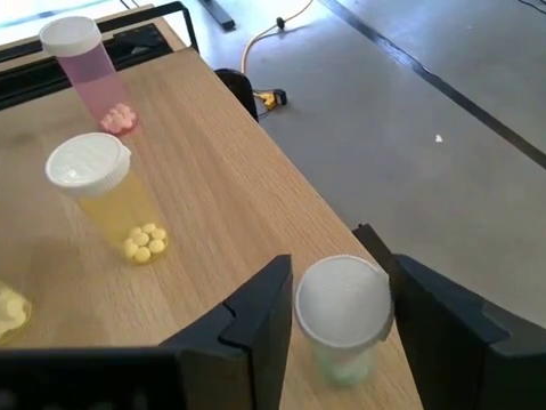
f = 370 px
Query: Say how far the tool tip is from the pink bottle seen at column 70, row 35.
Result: The pink bottle seen at column 70, row 35 sits 17.5 centimeters from the gripper's fingertips.
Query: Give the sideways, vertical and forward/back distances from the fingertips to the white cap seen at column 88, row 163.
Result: In the end effector's own frame, reaching the white cap seen at column 88, row 163 takes a move of 8.8 centimeters to the left, 2.5 centimeters up and 2.8 centimeters forward.
